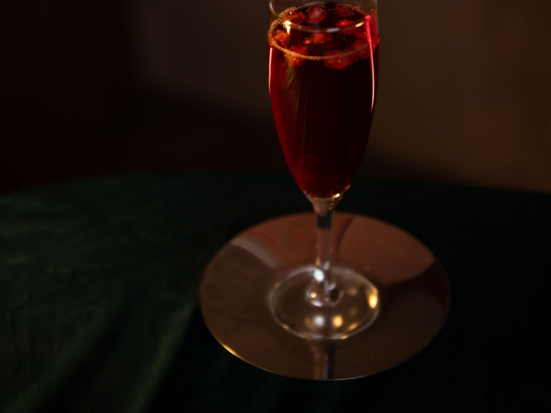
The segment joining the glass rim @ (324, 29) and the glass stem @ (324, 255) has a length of 13.2 centimetres.
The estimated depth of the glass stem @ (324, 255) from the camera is 53.4 centimetres.
